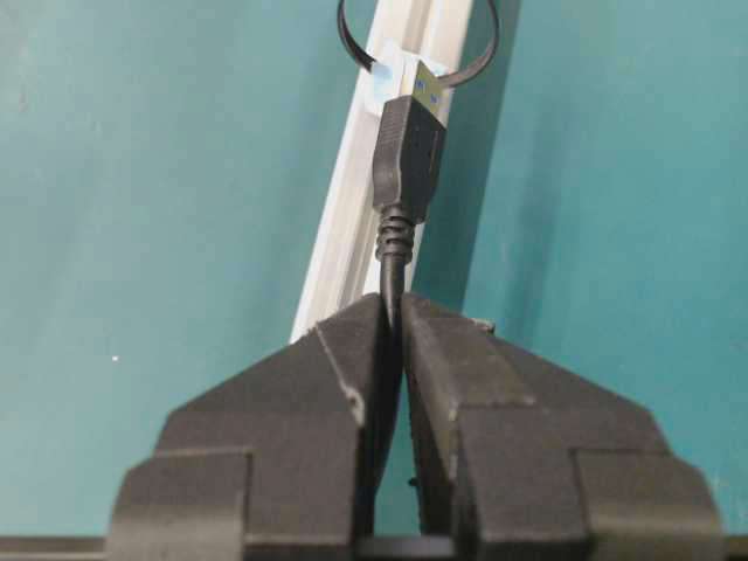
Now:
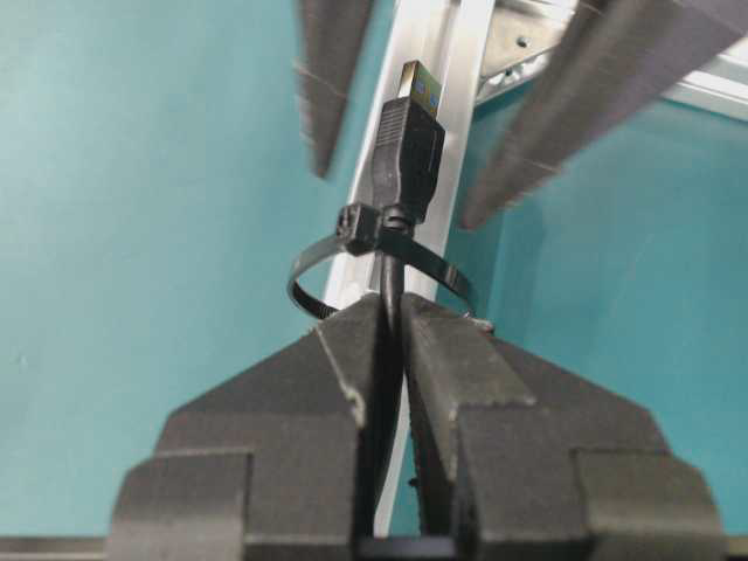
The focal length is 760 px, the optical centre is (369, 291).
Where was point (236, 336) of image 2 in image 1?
[282, 114]
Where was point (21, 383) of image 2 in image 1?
[97, 145]
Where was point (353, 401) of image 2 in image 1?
on the gripper
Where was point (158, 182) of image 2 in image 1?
out of view
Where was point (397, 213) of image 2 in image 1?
moved
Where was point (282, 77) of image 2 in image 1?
out of view
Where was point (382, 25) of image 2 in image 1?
out of view
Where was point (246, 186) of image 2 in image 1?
out of view
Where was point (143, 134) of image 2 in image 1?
out of view
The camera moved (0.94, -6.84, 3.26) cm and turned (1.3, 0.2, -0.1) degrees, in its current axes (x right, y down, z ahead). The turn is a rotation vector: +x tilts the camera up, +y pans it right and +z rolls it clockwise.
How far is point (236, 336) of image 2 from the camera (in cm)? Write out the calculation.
Match in image 1: (282, 114)
Lens distortion: small
Corrected for the turn = (282, 114) rotated by (-1.3, -0.2, 0.1) degrees = (280, 132)
Disparity in y = 132 - 336 = -204 px
Pixels from centre = 132 - 291 = -159 px
Depth = (focal length · move down - pixels from centre · move ahead) / disparity = (760 · (-6.84) - (-159) · 3.26) / (-204) = (-5198.4 - (-518.34)) / (-204) = -4680.06 / (-204) = 22.9 cm
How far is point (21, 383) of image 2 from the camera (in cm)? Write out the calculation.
Match in image 1: (97, 145)
Lens distortion: small
Corrected for the turn = (97, 145) rotated by (-1.3, -0.2, 0.1) degrees = (95, 162)
Disparity in y = 162 - 383 = -221 px
Pixels from centre = 162 - 291 = -129 px
Depth = (focal length · move down - pixels from centre · move ahead) / disparity = (760 · (-6.84) - (-129) · 3.26) / (-221) = (-5198.4 - (-420.54)) / (-221) = -4777.86 / (-221) = 21.6 cm
